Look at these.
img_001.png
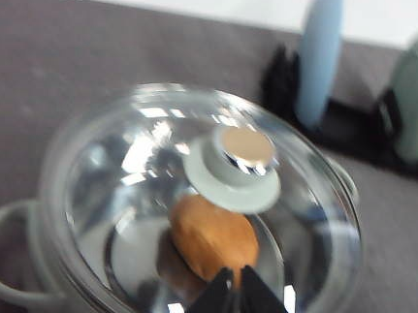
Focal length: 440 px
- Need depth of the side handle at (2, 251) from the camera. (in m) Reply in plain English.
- The side handle at (2, 251) appears at a camera distance of 0.403 m.
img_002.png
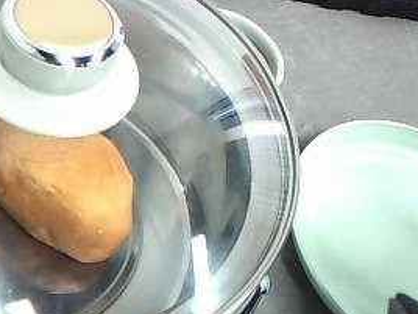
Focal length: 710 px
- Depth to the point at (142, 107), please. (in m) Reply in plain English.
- Looking through the camera, the point at (142, 107) is about 0.429 m away.
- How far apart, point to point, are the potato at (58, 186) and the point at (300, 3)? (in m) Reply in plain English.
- The point at (300, 3) lies at a distance from the potato at (58, 186) of about 0.393 m.
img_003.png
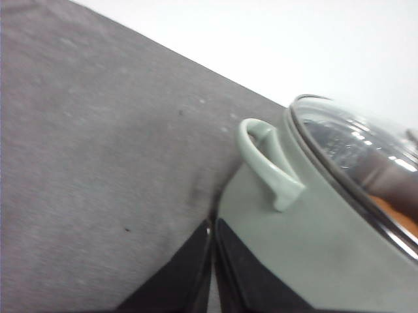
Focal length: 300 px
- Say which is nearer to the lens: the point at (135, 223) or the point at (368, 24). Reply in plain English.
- Looking at the point at (135, 223) and the point at (368, 24), the camera sits closer to the point at (135, 223).
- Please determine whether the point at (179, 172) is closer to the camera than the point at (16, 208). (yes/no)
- no
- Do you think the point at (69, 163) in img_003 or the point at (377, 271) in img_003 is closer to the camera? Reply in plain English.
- When the point at (69, 163) in img_003 and the point at (377, 271) in img_003 are compared by distance to the camera, the closer is the point at (377, 271) in img_003.
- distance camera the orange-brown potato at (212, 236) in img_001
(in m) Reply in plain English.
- The z-distance from the camera to the orange-brown potato at (212, 236) in img_001 is 0.348 m.
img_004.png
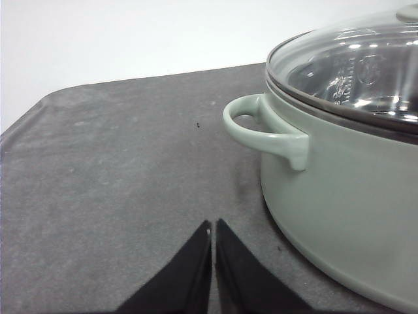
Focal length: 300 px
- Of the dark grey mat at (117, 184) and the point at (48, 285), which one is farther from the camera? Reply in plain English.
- Looking at the point at (48, 285) and the dark grey mat at (117, 184), the one further back is the dark grey mat at (117, 184).
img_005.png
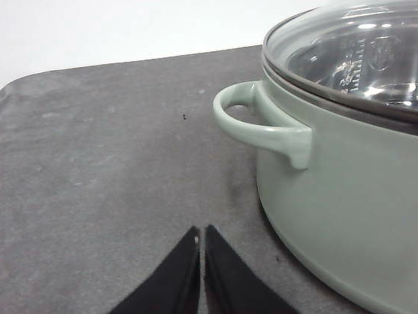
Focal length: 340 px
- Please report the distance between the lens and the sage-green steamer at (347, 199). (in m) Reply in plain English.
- The range from the camera to the sage-green steamer at (347, 199) is 0.172 m.
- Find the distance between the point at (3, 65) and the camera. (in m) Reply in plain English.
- The camera is separated from the point at (3, 65) by 0.719 m.
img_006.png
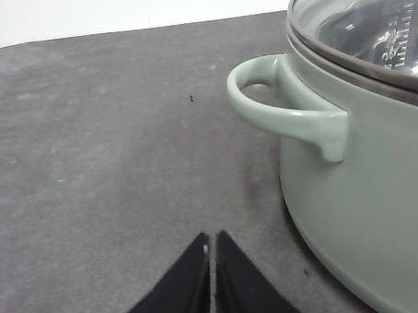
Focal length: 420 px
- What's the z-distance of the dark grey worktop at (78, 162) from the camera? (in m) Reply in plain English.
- From the lens, the dark grey worktop at (78, 162) is about 0.398 m away.
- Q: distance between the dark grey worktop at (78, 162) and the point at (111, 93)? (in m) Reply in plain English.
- The dark grey worktop at (78, 162) and the point at (111, 93) sit about 0.149 m from each other.
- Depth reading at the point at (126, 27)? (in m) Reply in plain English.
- In this image, the depth of the point at (126, 27) is roughly 0.728 m.
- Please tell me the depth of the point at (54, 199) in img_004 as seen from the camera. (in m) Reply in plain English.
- From the lens, the point at (54, 199) in img_004 is about 0.357 m away.
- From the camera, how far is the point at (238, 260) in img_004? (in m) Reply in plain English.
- Along the camera's viewing axis, the point at (238, 260) in img_004 is 0.092 m out.
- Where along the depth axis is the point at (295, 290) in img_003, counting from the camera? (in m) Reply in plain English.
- The distance between the lens and the point at (295, 290) in img_003 is 0.190 m.
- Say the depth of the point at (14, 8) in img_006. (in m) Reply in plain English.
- The image puts the point at (14, 8) in img_006 at a depth of 0.706 m.
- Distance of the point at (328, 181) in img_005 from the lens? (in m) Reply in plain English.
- The point at (328, 181) in img_005 sits 0.177 m from the camera.
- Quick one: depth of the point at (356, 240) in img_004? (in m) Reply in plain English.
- The depth at the point at (356, 240) in img_004 is 0.176 m.
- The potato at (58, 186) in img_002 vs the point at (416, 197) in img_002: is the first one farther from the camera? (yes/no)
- no
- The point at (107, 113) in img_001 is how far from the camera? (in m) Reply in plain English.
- The depth of the point at (107, 113) in img_001 is 0.357 m.
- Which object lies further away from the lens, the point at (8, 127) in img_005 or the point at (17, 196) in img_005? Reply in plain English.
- When the point at (8, 127) in img_005 and the point at (17, 196) in img_005 are compared by camera distance, the farther is the point at (8, 127) in img_005.
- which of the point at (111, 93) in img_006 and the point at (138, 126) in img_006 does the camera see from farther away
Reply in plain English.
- Of the point at (111, 93) in img_006 and the point at (138, 126) in img_006, the more remote from the camera is the point at (111, 93) in img_006.
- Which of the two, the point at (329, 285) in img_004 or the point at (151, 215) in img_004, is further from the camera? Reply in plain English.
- Seen from the camera, of the point at (329, 285) in img_004 and the point at (151, 215) in img_004 the further one is the point at (151, 215) in img_004.
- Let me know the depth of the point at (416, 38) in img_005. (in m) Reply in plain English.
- The estimated depth of the point at (416, 38) in img_005 from the camera is 0.301 m.
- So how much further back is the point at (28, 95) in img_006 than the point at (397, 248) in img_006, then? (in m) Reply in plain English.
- The extra depth of the point at (28, 95) in img_006 over the point at (397, 248) in img_006 is 0.364 m.
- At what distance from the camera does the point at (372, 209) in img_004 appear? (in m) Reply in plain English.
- The camera is separated from the point at (372, 209) in img_004 by 0.159 m.
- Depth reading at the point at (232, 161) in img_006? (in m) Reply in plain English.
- The camera is separated from the point at (232, 161) in img_006 by 0.368 m.
